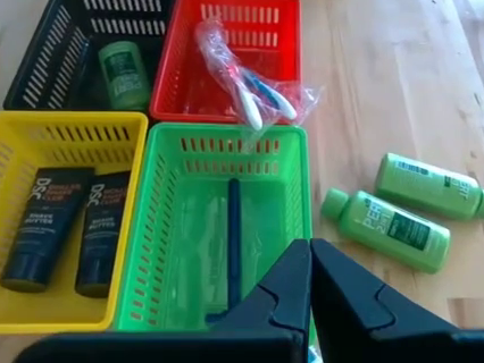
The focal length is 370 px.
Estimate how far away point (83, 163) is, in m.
0.307
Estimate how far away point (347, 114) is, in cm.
35.6
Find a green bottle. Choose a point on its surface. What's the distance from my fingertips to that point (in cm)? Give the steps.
Where the fingertips would meet: pixel (314, 250), depth ≈ 10.9 cm
Green bottle: pixel (122, 68), depth ≈ 33.1 cm
Ahead = object depth - fingertip depth = 33.1 - 10.9 = 22.2 cm
Right of the fingertips ≈ -15.3 cm
Down from the fingertips ≈ -12.7 cm
Straight-line distance = √(ahead² + right² + down²) = √(22.2² + (-15.3)² + (-12.7)²) = 29.8 cm
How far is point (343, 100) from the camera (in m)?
0.365
